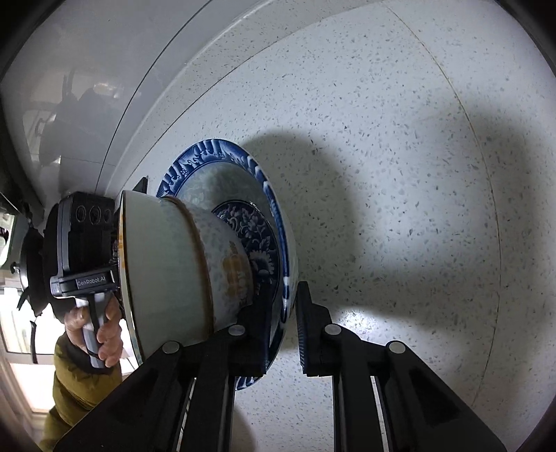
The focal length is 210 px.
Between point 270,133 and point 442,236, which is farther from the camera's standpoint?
point 270,133

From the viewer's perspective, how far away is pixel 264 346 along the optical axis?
0.241 feet

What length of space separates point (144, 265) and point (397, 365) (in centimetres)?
10.5

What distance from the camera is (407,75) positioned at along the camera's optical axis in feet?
0.439

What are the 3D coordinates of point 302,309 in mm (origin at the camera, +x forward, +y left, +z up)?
(95, -12, -35)

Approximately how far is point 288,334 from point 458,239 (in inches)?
7.06

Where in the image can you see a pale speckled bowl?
(226, 243)

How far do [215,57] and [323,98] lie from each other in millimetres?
233

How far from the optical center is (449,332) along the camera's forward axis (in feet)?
0.371

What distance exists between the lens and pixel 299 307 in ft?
0.322

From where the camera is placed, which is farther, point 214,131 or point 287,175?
point 214,131

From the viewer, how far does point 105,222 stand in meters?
0.215

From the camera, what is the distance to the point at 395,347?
0.209 ft

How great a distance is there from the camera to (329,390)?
169 mm

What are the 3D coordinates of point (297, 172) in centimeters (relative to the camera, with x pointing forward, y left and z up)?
(20.6, -2.0, 6.2)

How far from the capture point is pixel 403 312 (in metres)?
0.140

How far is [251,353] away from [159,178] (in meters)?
0.455
